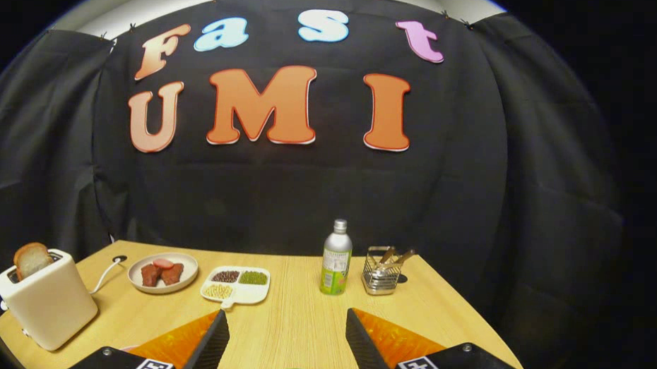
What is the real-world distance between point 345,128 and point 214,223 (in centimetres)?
59.5

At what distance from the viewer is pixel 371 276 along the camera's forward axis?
476 mm

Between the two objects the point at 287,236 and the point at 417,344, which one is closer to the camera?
the point at 417,344

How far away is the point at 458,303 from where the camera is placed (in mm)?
405

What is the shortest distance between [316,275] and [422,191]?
47.4 centimetres

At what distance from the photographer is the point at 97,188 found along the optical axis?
0.696m

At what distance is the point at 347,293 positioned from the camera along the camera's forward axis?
1.512ft

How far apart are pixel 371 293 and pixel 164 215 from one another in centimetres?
83.9

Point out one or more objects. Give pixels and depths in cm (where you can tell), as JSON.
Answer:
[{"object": "wire caddy", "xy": [382, 270]}, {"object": "wooden table", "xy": [297, 315], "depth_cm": 37.0}, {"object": "white toaster", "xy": [47, 299]}, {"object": "bottle", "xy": [336, 257], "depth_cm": 45.4}]

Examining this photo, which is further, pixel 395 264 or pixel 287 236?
pixel 287 236

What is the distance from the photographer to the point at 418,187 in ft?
2.465

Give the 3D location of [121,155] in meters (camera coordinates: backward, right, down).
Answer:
(-0.732, -0.909, -0.203)

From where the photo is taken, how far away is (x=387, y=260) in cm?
48.6

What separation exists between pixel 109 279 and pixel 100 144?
33.89 inches

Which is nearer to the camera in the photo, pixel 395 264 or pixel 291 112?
pixel 395 264

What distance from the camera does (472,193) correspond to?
0.760m

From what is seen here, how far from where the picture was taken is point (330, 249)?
460mm

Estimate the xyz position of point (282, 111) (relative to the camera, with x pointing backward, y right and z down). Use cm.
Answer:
(-71.3, -14.0, -27.9)
